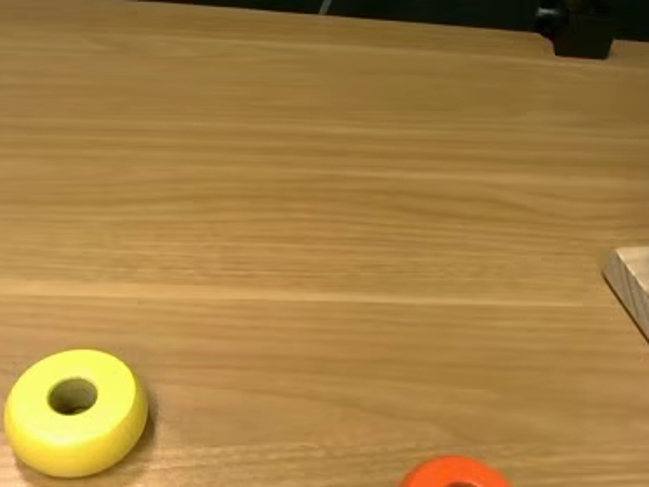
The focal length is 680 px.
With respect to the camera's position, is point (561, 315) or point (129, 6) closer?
point (561, 315)

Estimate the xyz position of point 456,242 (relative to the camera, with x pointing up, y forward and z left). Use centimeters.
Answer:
(0.0, 35.9, -6.9)

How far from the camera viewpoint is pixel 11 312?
0.934 feet

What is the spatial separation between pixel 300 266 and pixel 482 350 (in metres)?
0.094

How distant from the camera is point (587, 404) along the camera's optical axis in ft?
0.918

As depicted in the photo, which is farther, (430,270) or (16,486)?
(430,270)

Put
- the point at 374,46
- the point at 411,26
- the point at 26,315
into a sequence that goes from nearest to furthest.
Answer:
the point at 26,315 → the point at 374,46 → the point at 411,26

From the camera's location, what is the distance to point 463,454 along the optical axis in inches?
9.96

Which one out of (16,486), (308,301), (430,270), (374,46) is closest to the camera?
(16,486)

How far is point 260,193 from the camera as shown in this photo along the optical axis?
1.228 ft

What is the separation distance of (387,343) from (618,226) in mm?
175

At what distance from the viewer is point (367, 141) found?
0.432m

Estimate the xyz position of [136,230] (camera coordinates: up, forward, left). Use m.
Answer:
(0.006, 0.337, 0.093)

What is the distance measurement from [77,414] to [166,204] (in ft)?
0.508

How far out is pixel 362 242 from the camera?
13.79 inches

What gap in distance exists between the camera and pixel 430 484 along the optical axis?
0.716ft

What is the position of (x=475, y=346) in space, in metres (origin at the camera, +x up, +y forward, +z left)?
(-0.046, 0.300, -0.067)

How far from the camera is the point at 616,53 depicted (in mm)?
602

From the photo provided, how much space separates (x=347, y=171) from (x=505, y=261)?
107 mm

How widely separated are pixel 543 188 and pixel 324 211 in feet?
0.454

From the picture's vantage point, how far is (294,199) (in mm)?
375

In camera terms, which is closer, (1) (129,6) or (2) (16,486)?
(2) (16,486)

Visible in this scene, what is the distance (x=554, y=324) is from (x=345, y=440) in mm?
124
